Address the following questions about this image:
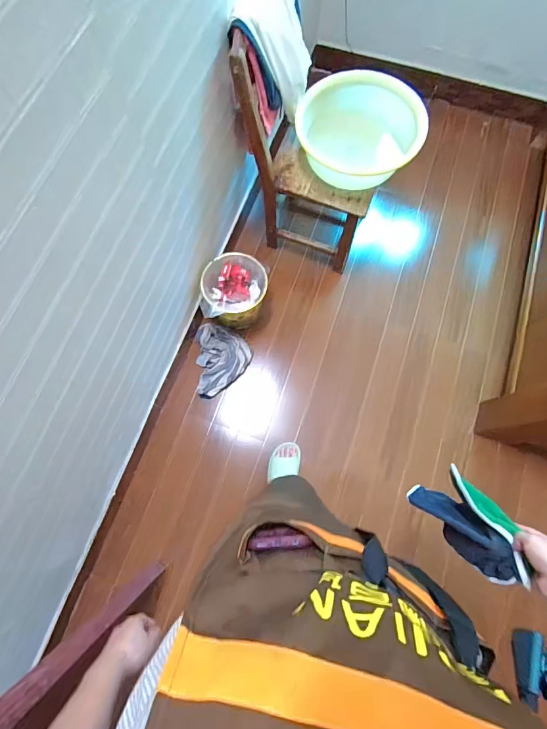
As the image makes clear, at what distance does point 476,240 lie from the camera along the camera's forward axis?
1.55m

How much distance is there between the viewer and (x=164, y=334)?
3.774 ft

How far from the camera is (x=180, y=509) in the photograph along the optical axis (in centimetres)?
130.4

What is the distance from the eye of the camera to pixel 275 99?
39.03 inches

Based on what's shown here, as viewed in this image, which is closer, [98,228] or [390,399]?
[98,228]

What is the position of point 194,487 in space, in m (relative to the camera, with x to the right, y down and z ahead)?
(-0.276, 0.429, 1.322)

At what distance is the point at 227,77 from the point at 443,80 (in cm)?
124.5

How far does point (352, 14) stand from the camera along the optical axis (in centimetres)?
153.2

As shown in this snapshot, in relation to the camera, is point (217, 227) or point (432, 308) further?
point (432, 308)

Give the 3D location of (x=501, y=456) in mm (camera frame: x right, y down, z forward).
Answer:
(780, 316, 1331)

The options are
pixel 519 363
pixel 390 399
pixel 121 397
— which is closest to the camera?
pixel 121 397

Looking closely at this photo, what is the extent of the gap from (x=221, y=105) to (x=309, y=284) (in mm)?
698

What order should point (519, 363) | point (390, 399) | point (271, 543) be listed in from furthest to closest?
point (390, 399)
point (519, 363)
point (271, 543)

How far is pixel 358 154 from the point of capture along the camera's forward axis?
122.6cm

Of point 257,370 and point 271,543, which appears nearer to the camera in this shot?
point 271,543

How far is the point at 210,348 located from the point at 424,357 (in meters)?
0.80

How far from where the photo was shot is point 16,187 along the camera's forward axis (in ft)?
1.57

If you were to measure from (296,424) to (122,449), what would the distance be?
0.59 meters

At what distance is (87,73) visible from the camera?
0.52 meters

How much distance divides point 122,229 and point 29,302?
25.2 centimetres

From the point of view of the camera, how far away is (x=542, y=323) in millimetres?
1165

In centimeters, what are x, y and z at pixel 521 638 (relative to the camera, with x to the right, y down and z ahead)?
(28.2, 31.2, 44.9)

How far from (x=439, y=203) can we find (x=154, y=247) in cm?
126.9
